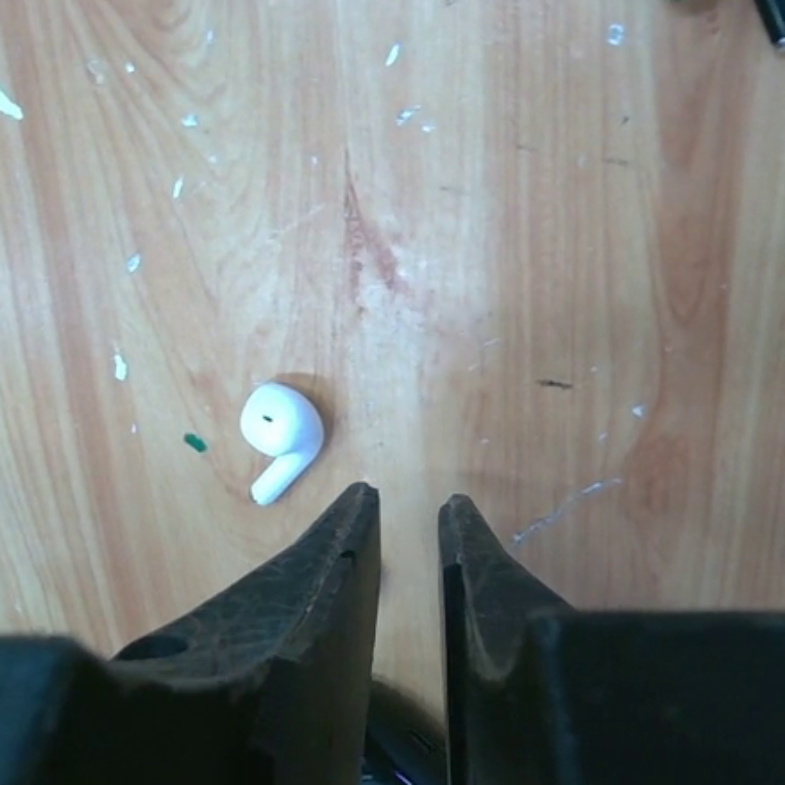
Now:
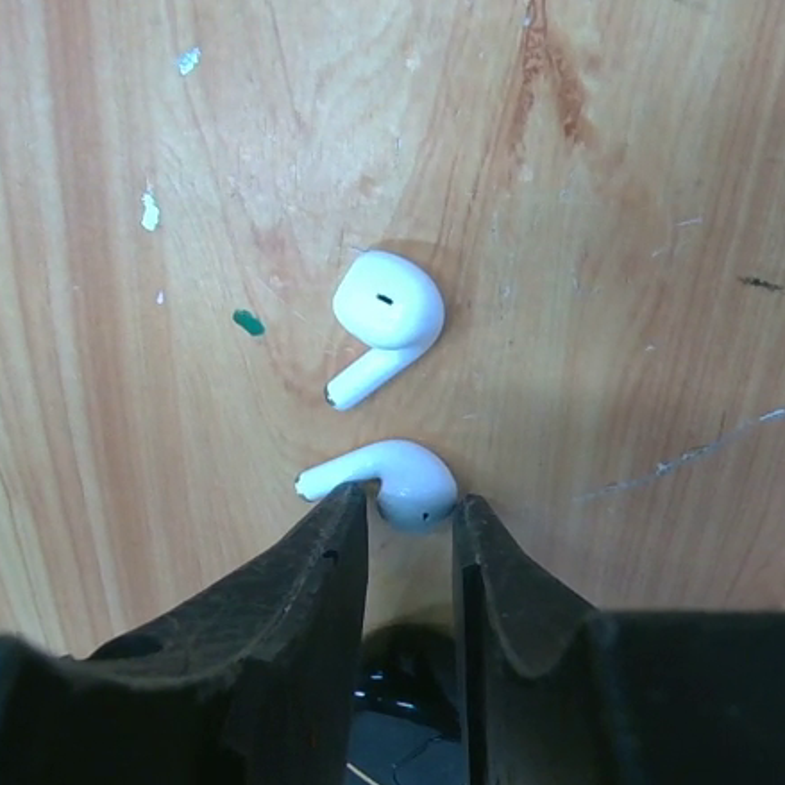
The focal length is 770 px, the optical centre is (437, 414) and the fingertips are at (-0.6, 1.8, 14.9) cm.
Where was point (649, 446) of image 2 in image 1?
[504, 520]
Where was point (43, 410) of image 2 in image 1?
[63, 518]
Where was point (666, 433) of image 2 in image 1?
[513, 509]
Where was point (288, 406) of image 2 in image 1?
[231, 505]
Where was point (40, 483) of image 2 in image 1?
[64, 577]
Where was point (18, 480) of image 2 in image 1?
[49, 575]
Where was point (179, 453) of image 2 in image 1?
[159, 546]
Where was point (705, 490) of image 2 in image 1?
[556, 555]
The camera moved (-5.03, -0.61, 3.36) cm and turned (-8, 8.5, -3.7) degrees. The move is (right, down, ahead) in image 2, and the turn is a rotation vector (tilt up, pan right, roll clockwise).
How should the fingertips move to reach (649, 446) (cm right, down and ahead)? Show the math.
In image 1: (504, 520)
Lens distortion: small
Corrected for the turn = (504, 520) rotated by (8, -8.5, 3.7) degrees = (386, 412)
Parallax in x = 386 - 649 = -263 px
Pixels from centre = 386 - 437 = -51 px
Depth = (focal length × move right - pixels from centre × move ahead) / parallax = (770 × (-5.03) - (-51) × 3.36) / (-263) = (-3873.1 - (-171.36)) / (-263) = -3701.74 / (-263) = 14.1 cm
Right of the camera = (x - centre x) × depth / focal length = (649 - 437) × 14.1 / 770 = 3.9 cm
Down from the camera = (y - centre y) × depth / focal length = (446 - 414) × 14.1 / 770 = 0.6 cm
Offset = (right, down, depth) - fingertips = (3.9, 0.6, 14.1) - (-0.6, 1.8, 14.9) = (4.5, -1.2, -0.8) cm
Between the fingers? maybe
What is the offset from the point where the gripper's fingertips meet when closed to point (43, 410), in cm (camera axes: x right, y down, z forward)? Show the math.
In image 1: (63, 518)
Lens distortion: small
Corrected for the turn = (63, 518) rotated by (8, -8.5, 3.7) degrees = (-90, 384)
Parallax in x = -90 - 43 = -133 px
Pixels from centre = -90 - 437 = -527 px
Depth = (focal length × move right - pixels from centre × move ahead) / parallax = (770 × (-5.03) - (-527) × 3.36) / (-133) = (-3873.1 - (-1770.72)) / (-133) = -2102.38 / (-133) = 15.8 cm
Right of the camera = (x - centre x) × depth / focal length = (43 - 437) × 15.8 / 770 = -8.1 cm
Down from the camera = (y - centre y) × depth / focal length = (410 - 414) × 15.8 / 770 = -0.1 cm
Offset = (right, down, depth) - fingertips = (-8.1, -0.1, 15.8) - (-0.6, 1.8, 14.9) = (-7.5, -1.9, 0.9) cm
Between the fingers? no
